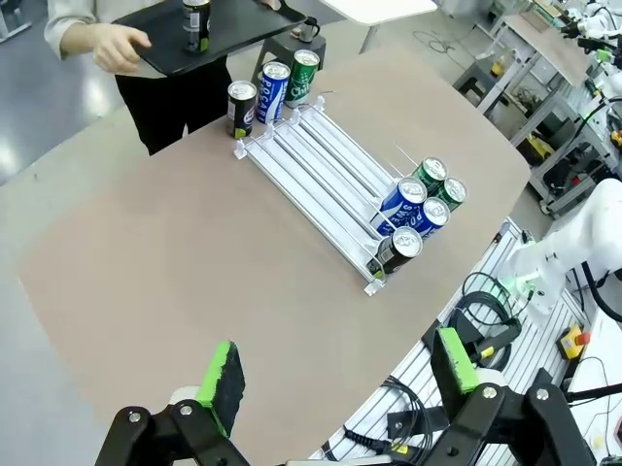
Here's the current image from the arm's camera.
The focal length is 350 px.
[INFO] the surface at (571, 129)/the surface at (161, 381) farther from lens: surface at (571, 129)
[INFO] the surface at (589, 178)/the surface at (160, 190) farther from lens: surface at (589, 178)
[INFO] the surface at (39, 381)/the surface at (58, 302) farther from lens: surface at (39, 381)
[INFO] line length the surface at (571, 129) to the surface at (162, 436) (cm): 290
[INFO] the surface at (162, 436) range from camera (cm): 9
[INFO] real distance the surface at (160, 190) to the surface at (589, 178) (cm): 246
